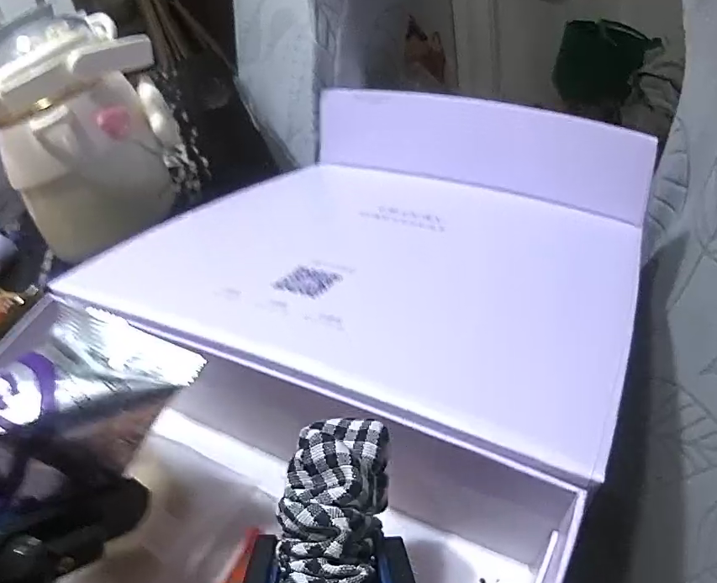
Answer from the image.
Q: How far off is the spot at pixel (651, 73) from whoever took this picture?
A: 1418 millimeters
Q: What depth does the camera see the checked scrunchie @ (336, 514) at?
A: 99 millimeters
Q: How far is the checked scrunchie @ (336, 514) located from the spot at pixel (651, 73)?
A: 1824 millimeters
